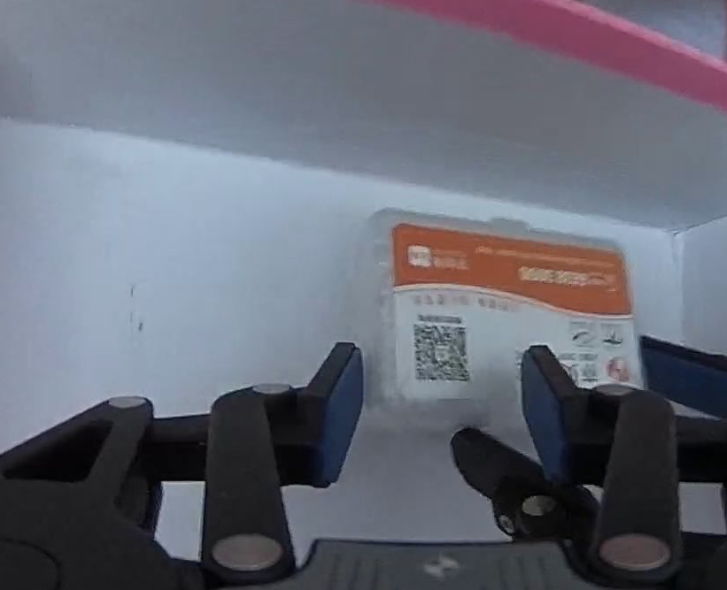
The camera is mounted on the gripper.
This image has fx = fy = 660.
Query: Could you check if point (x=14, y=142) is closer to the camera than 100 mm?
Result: no
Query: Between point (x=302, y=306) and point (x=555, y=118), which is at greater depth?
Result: point (x=302, y=306)
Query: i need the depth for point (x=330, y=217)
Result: around 196 mm
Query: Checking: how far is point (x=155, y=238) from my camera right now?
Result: around 179 mm
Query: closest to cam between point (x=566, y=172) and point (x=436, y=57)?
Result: point (x=436, y=57)
